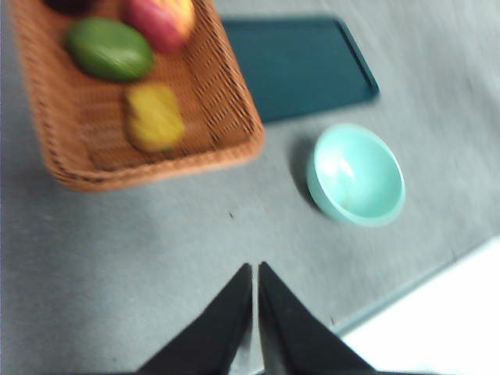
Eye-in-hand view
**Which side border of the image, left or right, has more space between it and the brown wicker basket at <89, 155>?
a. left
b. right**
b. right

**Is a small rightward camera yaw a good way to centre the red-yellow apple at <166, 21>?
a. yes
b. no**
b. no

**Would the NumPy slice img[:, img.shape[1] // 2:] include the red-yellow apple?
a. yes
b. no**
b. no

